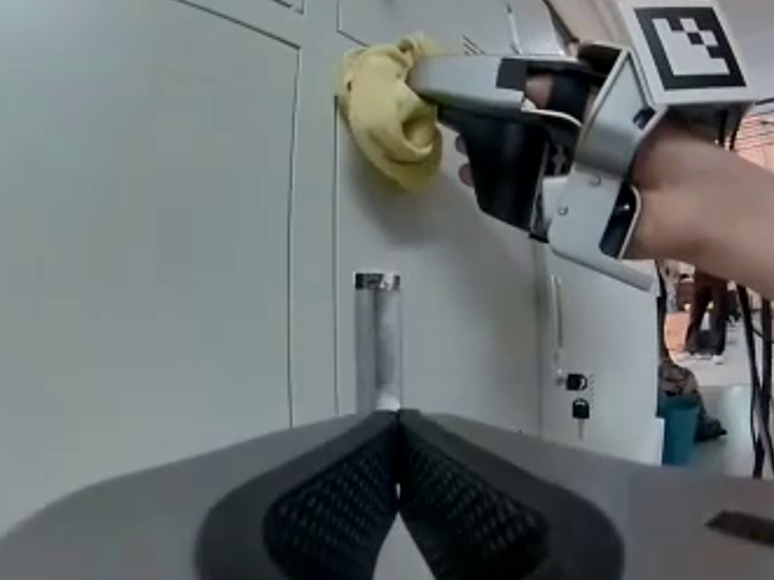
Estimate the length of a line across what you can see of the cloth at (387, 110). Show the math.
Real size: about 8.7 cm
Endpoints: (382, 45), (394, 183)
Size in pixels = sqrt((394 - 382)^2 + (183 - 45)^2) = 139 px
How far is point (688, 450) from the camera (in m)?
1.353
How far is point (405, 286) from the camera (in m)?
0.259
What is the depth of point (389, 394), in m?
0.233
